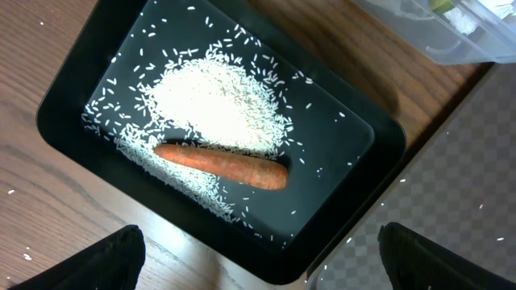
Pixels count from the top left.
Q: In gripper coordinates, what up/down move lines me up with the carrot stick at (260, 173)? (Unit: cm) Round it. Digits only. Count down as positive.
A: 6
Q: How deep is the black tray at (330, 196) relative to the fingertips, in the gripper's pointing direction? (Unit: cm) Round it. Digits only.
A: 15
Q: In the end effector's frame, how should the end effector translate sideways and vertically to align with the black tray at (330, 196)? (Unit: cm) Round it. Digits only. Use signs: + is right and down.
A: (7, 9)
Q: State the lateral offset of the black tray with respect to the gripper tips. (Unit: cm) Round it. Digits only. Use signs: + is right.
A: 7
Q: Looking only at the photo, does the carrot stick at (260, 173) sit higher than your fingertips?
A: yes
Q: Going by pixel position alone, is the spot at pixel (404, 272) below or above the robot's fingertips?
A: below
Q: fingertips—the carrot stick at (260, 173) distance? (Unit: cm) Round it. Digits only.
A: 15
